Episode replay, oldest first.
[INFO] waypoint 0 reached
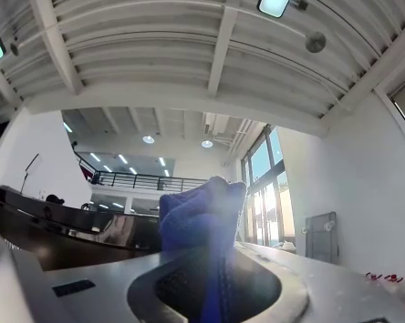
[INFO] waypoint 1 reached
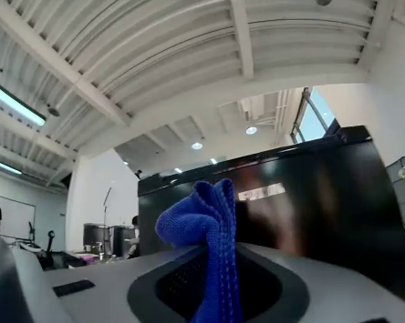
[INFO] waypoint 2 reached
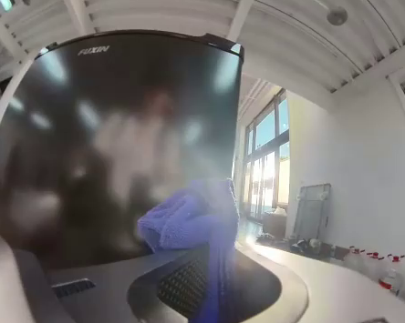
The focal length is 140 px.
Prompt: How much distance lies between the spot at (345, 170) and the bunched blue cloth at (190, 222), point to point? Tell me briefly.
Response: Roughly 240.7 centimeters.

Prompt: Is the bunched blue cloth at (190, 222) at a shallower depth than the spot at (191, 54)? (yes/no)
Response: Yes

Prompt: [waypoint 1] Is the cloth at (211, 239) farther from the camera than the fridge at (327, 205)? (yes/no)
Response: No

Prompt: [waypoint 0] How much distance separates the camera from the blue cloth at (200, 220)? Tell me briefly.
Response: Approximately 9.7 centimeters.

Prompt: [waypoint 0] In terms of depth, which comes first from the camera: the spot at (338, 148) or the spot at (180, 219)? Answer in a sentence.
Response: It's the spot at (180, 219).

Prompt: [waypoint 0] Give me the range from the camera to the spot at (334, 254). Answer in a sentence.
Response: Its depth is about 114.1 centimeters.

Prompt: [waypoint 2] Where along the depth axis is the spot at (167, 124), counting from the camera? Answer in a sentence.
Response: It's about 12.8 centimeters away.

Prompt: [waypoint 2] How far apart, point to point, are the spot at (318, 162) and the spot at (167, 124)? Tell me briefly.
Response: Roughly 271.1 centimeters in a straight line.

